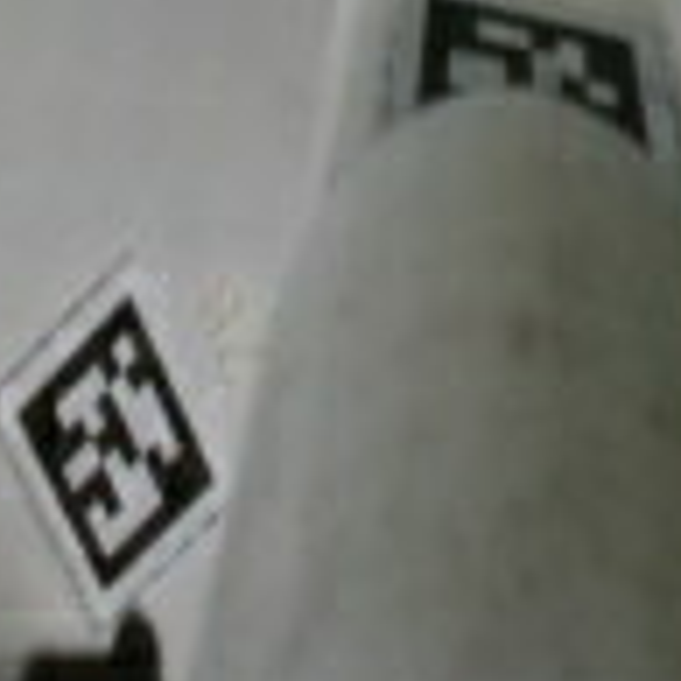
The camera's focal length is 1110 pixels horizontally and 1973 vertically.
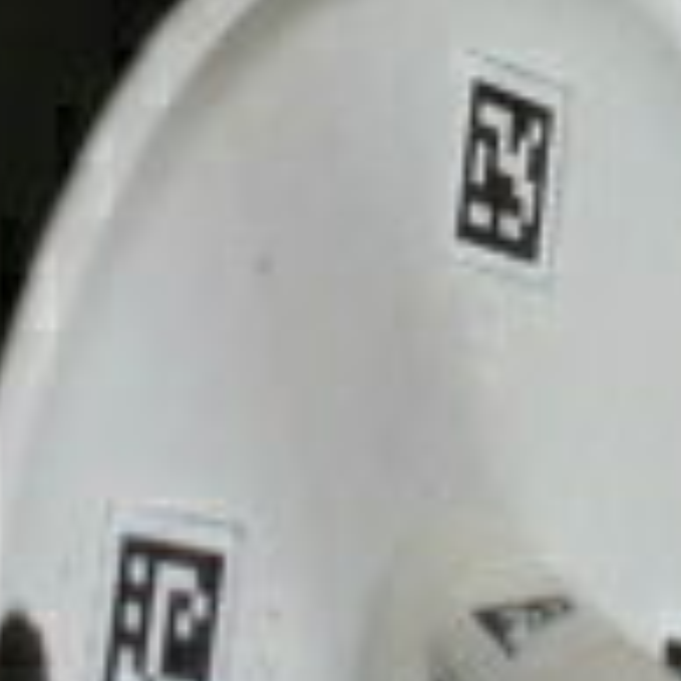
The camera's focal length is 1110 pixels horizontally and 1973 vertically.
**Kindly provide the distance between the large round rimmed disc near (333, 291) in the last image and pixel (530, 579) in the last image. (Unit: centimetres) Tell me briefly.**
Just about 5.1 cm.

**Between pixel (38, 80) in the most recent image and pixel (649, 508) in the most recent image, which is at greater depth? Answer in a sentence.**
Pixel (649, 508) in the most recent image is farther.

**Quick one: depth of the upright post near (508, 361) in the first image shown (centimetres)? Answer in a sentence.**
That's 6.4 cm.

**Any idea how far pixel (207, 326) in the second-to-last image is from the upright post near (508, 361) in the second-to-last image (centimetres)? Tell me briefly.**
About 10.1 cm.

